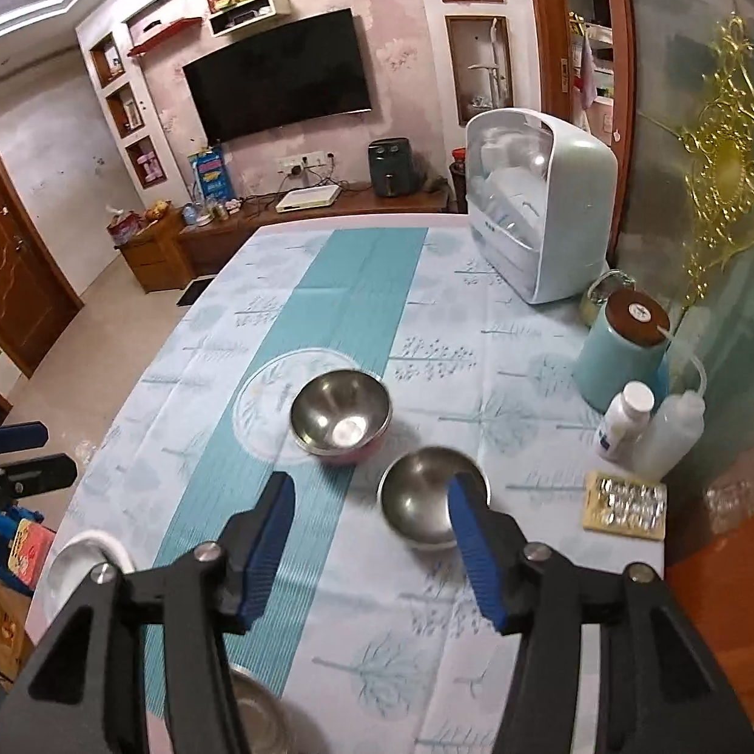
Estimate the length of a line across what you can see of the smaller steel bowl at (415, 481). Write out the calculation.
Real size ~ 10.3 cm
Edge pixels: (397, 534), (465, 455)
Size in the image = sqrt((465 - 397)**2 + (534 - 455)**2) = 104 px
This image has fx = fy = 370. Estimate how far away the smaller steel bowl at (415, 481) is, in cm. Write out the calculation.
Distance from the camera = focal length * real size / size in the image = 370 * 10.3 / 104 = 36.6 cm
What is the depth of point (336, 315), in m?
0.618
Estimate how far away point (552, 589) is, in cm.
6.5
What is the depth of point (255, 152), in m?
1.894
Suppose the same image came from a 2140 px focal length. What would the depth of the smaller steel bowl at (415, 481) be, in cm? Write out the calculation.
Distance from the camera = focal length * real size / size in the image = 2140 * 10.3 / 104 = 211.9 cm
